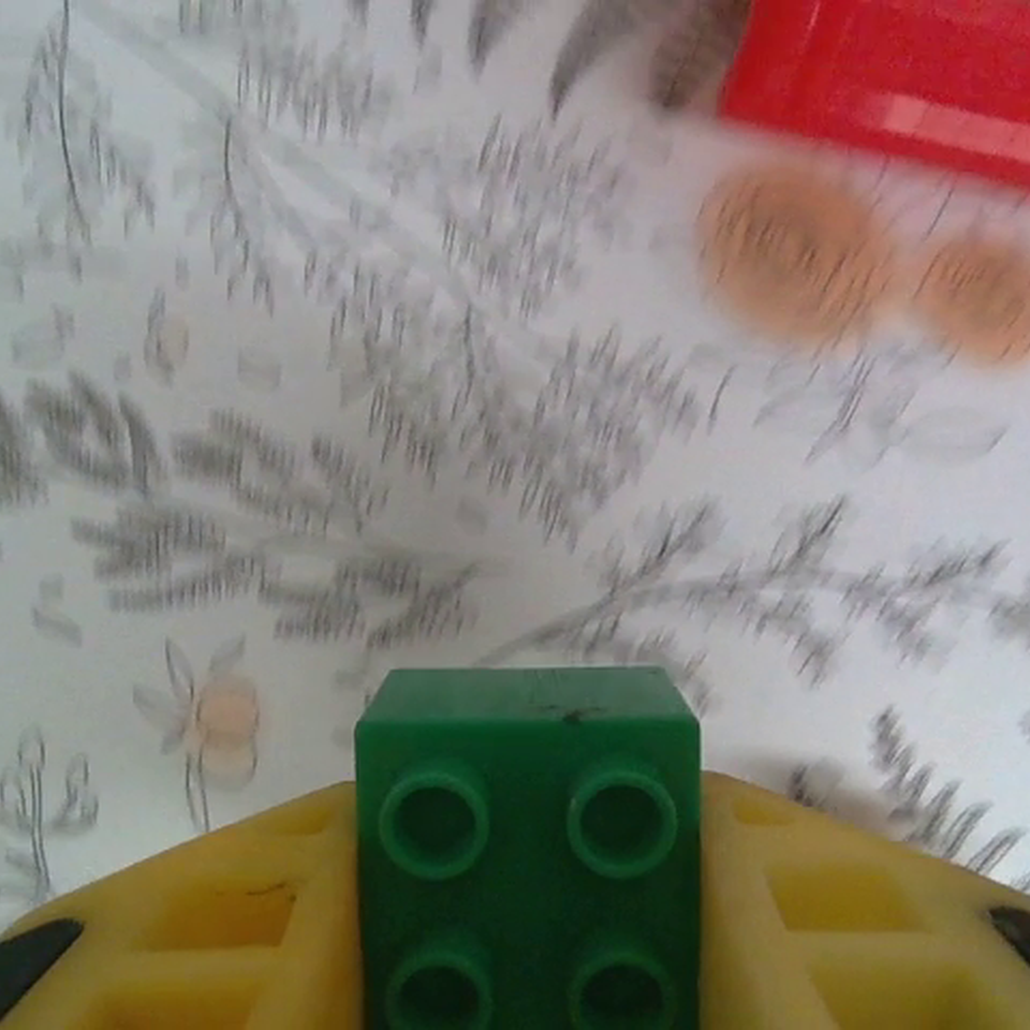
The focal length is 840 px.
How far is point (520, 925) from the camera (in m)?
0.075
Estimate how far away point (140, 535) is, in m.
0.148
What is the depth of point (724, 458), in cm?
16.0
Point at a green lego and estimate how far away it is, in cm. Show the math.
Pixel: (533, 795)
Endpoints: (359, 848), (698, 848)
Apparent size = 698 - 359 = 339 px
Actual size ≈ 3.1 cm
Distance = focal length * actual size / apparent size = 840 * 3.1 / 339 = 7.7 cm
